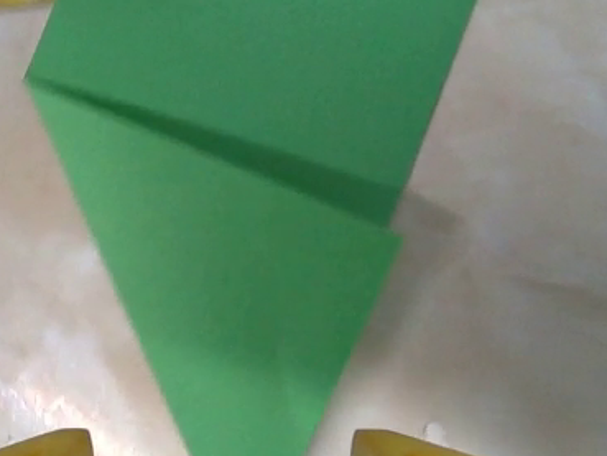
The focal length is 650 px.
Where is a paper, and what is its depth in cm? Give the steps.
Position in the image: (239, 94)
Edge pixels: (37, 98), (389, 217)
Size in the image = sqrt((389 - 37)^2 + (217 - 98)^2) = 372 px
Actual size ≈ 9.3 cm
Distance from the camera = focal length * actual size / size in the image = 650 * 9.3 / 372 = 16.3 cm
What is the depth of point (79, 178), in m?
0.153
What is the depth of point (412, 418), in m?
0.162
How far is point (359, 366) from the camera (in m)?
0.167
